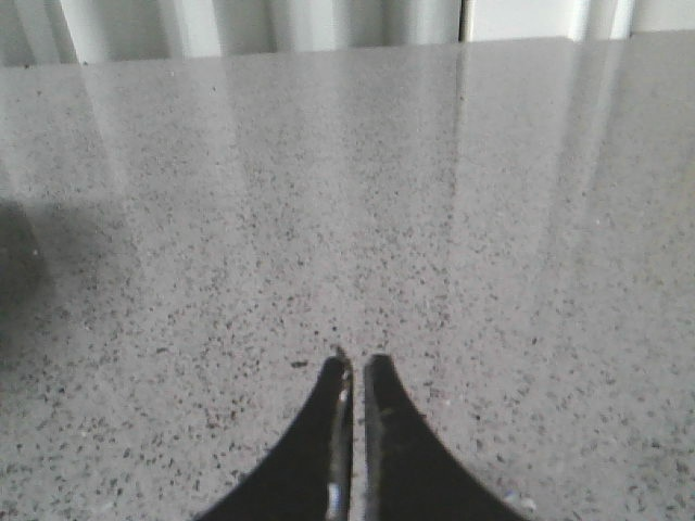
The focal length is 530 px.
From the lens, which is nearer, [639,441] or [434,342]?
[639,441]

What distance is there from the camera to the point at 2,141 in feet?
1.322

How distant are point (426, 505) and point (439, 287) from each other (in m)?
0.171

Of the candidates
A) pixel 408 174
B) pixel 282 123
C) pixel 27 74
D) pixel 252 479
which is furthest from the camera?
pixel 27 74

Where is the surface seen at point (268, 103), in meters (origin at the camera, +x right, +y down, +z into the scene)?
(-0.071, -0.125, 0.459)

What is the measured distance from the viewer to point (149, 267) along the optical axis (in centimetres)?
25.4

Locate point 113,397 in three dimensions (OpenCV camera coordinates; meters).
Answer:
(-0.083, 0.052, 0.186)

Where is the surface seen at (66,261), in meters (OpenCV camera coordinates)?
(-0.139, 0.006, 0.261)

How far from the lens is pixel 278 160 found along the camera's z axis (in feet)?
1.169

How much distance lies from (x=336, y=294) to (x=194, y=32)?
484 millimetres

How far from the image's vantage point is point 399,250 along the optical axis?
0.258 metres

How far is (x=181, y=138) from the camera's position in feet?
1.299

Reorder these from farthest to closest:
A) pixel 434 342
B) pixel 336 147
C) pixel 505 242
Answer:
1. pixel 336 147
2. pixel 505 242
3. pixel 434 342

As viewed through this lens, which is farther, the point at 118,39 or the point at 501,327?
the point at 118,39

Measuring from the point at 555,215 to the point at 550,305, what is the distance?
7.9cm

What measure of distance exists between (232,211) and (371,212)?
7.8 cm

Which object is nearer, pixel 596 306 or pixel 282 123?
pixel 596 306

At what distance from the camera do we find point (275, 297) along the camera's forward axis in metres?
0.230

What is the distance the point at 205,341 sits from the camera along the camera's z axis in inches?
8.22

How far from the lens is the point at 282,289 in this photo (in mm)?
235

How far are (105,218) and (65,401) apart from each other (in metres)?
0.136

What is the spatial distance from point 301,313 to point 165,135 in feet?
0.807

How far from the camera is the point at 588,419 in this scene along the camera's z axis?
170mm
